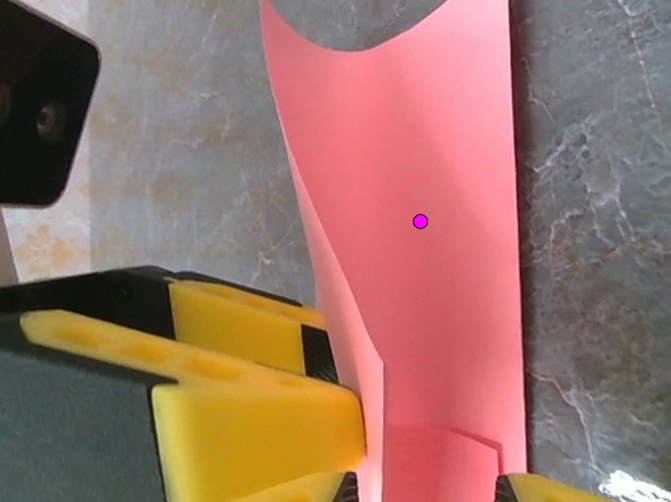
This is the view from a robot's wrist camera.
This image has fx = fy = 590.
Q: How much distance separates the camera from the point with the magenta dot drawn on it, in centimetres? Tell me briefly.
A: It's about 13.9 cm away.
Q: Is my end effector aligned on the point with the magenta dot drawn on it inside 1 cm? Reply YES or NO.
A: NO
